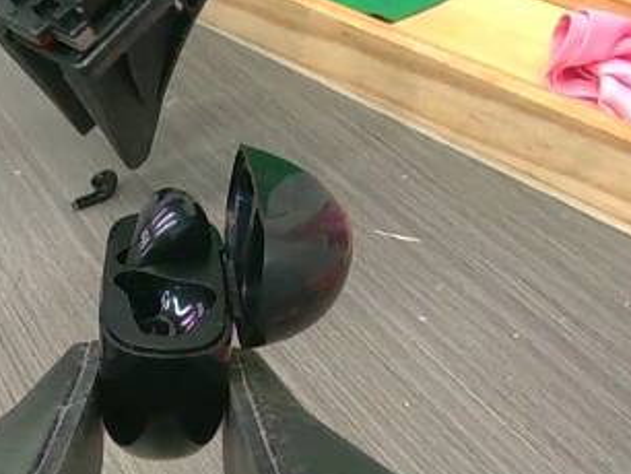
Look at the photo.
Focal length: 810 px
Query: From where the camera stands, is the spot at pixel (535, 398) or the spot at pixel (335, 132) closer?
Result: The spot at pixel (535, 398).
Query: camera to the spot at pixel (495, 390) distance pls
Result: 0.364m.
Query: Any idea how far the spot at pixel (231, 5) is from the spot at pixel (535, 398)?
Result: 0.363m.
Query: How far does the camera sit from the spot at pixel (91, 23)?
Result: 0.333m.
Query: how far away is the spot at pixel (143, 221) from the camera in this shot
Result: 0.136m.
